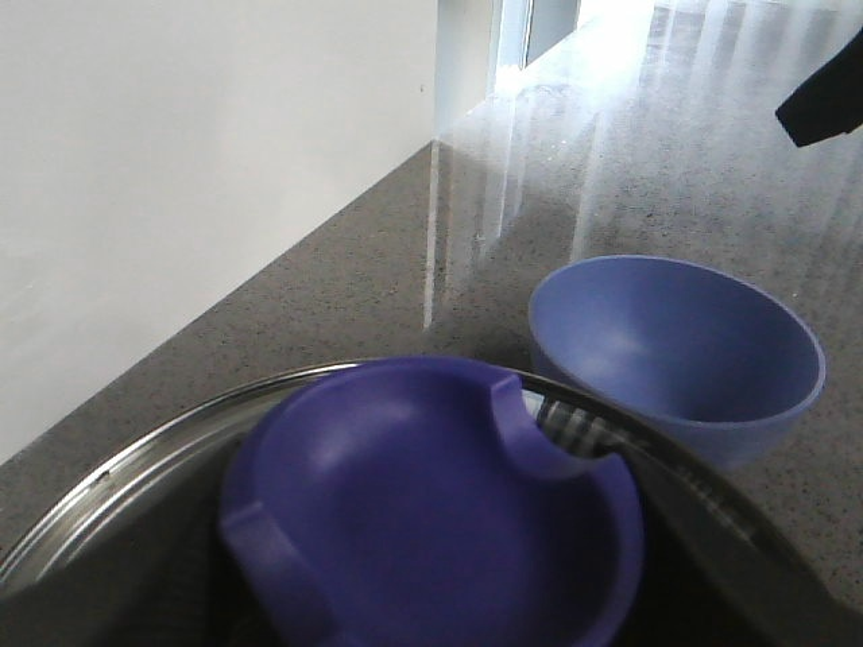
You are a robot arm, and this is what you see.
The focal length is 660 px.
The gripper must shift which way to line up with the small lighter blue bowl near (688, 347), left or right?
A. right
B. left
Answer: A. right
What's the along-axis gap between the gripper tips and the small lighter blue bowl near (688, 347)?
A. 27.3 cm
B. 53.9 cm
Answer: A. 27.3 cm
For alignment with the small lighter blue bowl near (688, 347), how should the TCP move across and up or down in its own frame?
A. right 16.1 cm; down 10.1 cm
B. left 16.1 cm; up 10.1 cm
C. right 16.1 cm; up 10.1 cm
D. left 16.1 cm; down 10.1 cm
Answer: A. right 16.1 cm; down 10.1 cm
